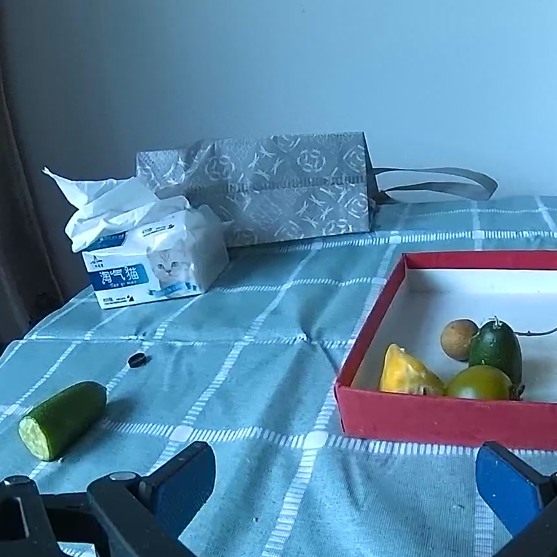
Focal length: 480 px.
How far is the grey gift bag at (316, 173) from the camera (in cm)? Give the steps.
Real span ≈ 11.7 cm
Opposite edges: (313, 134), (321, 236)
Span in the image = √((321 - 313)² + (236 - 134)²) = 102 px
Depth = focal length × real span / span in the image = 480 × 11.7 / 102 = 55.1 cm
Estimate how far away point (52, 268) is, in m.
1.022
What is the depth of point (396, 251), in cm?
49.1
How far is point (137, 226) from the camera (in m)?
0.452
